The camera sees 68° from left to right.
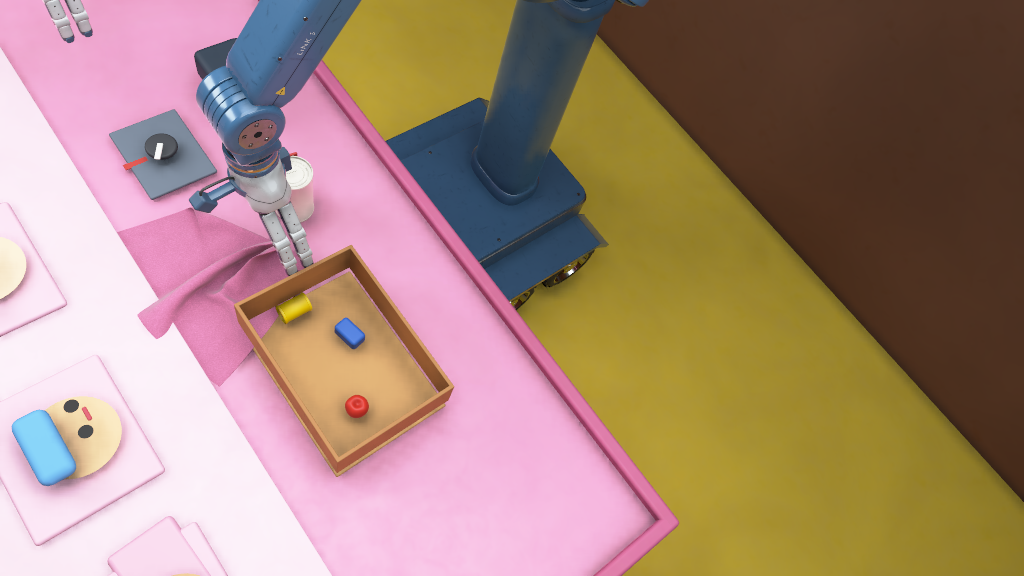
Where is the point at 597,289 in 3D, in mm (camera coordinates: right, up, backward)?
(234, -4, -2066)

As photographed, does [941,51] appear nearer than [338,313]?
No

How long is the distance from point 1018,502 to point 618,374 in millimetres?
1163

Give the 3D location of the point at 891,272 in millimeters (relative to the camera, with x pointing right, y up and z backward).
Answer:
(1028, 42, -2041)

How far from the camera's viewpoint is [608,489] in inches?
40.25

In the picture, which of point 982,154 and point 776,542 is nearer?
point 982,154

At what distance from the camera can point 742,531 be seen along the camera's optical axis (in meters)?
1.846

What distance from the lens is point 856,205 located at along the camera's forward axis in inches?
79.81

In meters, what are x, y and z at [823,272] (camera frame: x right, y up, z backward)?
(0.921, 0.046, -2.229)

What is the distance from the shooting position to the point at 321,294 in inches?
41.42

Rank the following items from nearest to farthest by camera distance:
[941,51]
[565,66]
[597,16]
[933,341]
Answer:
[597,16]
[565,66]
[941,51]
[933,341]

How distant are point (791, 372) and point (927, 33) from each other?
910 millimetres

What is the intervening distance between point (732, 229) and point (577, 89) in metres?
0.652

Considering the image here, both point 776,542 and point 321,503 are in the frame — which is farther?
point 776,542

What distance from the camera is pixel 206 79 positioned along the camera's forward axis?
769mm

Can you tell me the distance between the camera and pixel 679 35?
87.87 inches

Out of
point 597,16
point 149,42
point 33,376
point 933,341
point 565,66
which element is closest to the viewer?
point 33,376

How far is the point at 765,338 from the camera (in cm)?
211.4

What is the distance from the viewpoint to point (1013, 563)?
6.455ft

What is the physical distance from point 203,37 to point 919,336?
1.904 meters

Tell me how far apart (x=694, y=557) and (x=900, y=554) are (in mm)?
564

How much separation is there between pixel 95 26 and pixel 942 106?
172.0 cm

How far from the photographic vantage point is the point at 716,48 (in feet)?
7.044
